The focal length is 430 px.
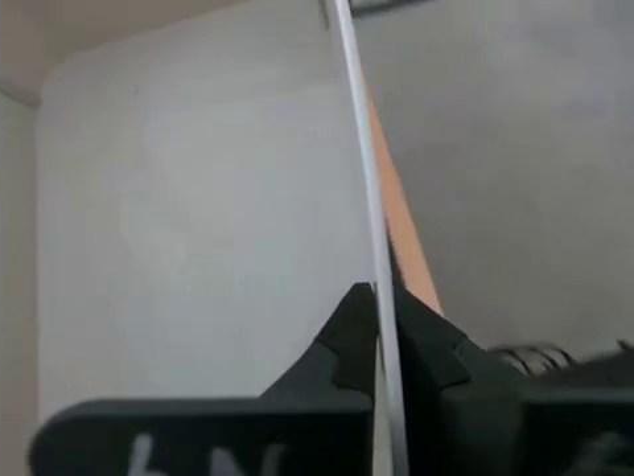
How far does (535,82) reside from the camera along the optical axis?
122.2 cm

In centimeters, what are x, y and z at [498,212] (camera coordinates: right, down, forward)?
(47.2, -6.7, 108.2)

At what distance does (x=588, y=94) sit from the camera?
117.6 centimetres

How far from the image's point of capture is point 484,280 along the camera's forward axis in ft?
3.324

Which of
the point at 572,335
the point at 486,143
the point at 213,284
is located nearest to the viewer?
the point at 213,284

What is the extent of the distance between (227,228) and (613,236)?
1.113 meters

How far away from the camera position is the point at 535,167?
1.116 metres

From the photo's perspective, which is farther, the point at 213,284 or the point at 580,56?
the point at 580,56

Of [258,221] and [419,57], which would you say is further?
[419,57]

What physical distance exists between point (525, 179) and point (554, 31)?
55.8cm

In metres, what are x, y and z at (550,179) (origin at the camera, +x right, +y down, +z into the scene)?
(0.618, -0.156, 1.093)

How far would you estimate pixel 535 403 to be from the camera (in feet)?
0.118

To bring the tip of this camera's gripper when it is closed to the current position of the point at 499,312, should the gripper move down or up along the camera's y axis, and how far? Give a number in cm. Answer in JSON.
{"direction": "down", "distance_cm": 15.6}

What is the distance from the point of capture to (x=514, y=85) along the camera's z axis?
1231mm

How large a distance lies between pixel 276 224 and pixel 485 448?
14.8 cm

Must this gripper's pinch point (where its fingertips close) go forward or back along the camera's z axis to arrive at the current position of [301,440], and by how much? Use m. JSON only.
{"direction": "back", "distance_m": 0.074}

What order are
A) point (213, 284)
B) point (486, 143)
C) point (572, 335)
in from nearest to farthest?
point (213, 284), point (572, 335), point (486, 143)

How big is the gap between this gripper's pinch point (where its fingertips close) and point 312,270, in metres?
0.071

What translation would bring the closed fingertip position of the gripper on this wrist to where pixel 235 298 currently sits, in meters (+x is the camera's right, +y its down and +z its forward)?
(-0.050, 0.007, 0.076)

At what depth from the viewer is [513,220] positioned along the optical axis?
3.496 feet

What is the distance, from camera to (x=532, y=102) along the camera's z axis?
1197 millimetres

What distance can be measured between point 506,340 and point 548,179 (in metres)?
0.456

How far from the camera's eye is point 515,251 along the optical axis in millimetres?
1029

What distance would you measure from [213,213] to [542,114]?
1.244m

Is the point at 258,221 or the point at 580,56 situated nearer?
the point at 258,221

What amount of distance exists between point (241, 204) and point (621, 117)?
52.08 inches

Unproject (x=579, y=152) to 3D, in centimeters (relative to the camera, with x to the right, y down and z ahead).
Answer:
(70.9, -23.0, 110.9)
